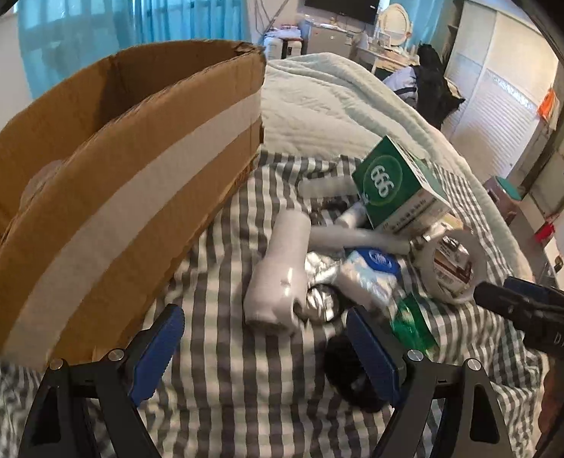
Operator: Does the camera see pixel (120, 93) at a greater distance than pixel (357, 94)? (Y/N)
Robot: N
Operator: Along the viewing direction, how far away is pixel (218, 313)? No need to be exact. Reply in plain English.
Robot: Measured from the camera, pixel (218, 313) is 16 centimetres away.
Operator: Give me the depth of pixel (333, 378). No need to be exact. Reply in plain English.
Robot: The camera sees pixel (333, 378) at a depth of 15 centimetres.
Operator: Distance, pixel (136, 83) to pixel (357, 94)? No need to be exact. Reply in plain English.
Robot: As the crow flies, pixel (136, 83) to pixel (357, 94) is 49 centimetres.
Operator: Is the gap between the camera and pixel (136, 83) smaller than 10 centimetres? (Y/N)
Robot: N
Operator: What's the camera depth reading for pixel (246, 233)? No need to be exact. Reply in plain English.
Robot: From the look of it, pixel (246, 233) is 24 centimetres from the camera.
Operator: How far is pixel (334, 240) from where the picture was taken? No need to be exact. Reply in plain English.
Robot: Pixel (334, 240) sits 23 centimetres from the camera.
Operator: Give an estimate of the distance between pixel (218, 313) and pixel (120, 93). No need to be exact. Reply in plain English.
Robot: distance from pixel (218, 313) to pixel (120, 93) is roughly 31 centimetres
